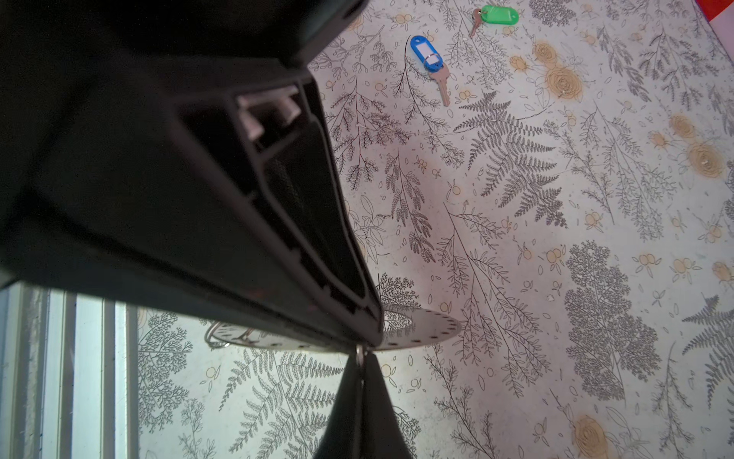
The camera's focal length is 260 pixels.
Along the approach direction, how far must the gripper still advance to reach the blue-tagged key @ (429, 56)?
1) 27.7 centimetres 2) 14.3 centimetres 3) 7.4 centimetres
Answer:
1) 27.7 centimetres
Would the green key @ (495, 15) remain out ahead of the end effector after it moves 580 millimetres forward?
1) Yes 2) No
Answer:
2) No
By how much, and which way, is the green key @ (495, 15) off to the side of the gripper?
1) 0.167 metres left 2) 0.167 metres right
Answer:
2) 0.167 metres right
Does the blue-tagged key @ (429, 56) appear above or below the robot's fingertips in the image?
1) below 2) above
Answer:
2) above
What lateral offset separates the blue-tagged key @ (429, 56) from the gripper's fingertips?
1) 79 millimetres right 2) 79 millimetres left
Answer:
1) 79 millimetres right
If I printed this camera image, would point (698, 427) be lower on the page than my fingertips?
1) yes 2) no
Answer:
1) yes
